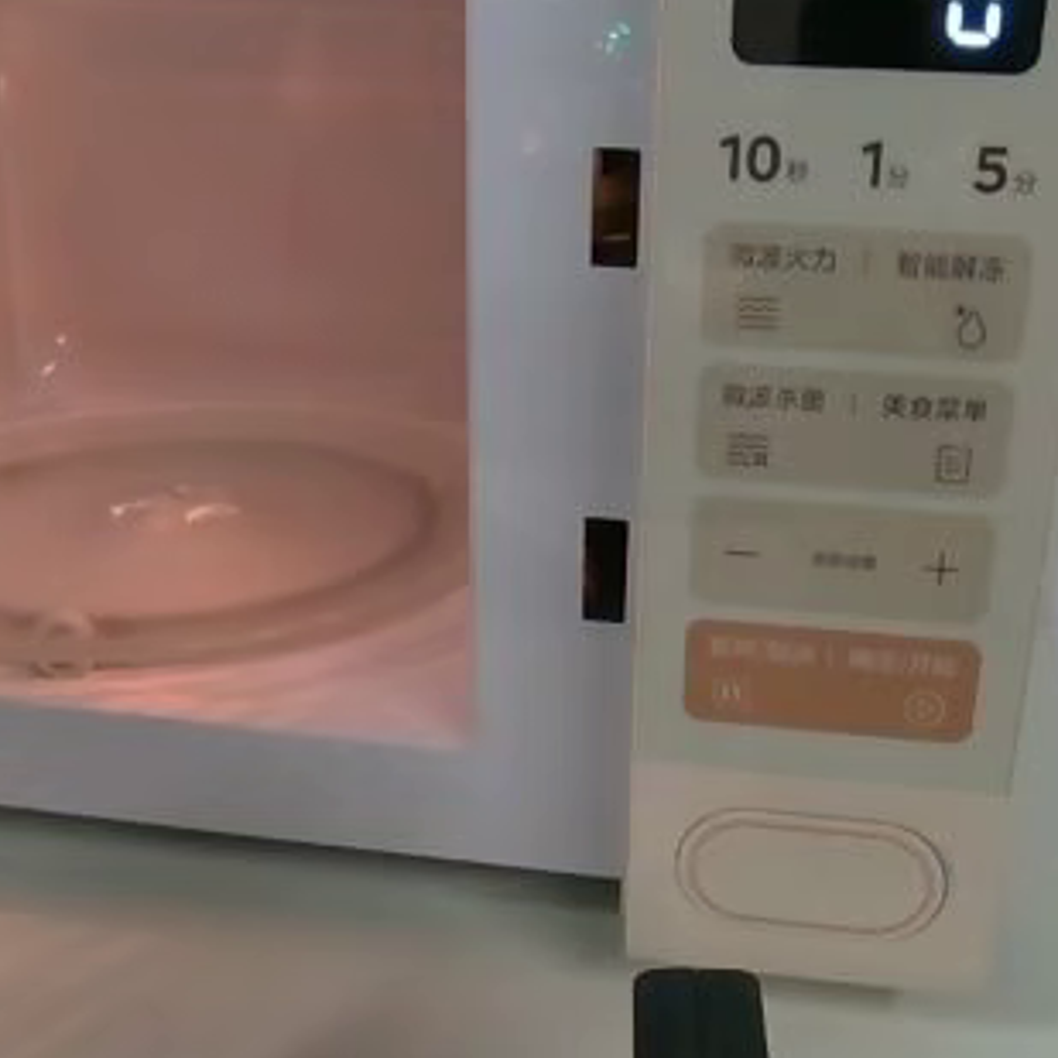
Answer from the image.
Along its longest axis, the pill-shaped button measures 5.8 cm.
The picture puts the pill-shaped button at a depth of 29.0 cm.
